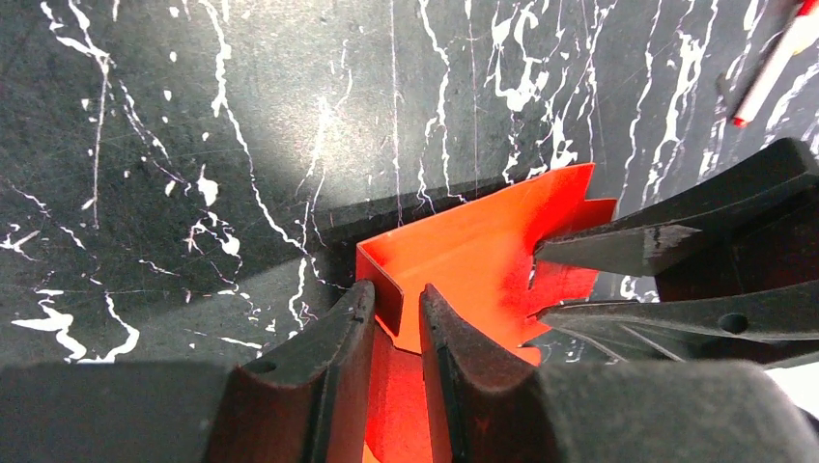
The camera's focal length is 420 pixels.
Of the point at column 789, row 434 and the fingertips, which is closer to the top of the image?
the fingertips
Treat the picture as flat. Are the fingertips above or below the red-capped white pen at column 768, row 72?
below
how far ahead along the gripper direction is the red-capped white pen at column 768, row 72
around 17.9cm
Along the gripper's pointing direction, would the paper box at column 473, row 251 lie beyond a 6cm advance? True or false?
false
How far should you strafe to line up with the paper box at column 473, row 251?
right: 3.7cm
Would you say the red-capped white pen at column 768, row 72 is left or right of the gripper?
right
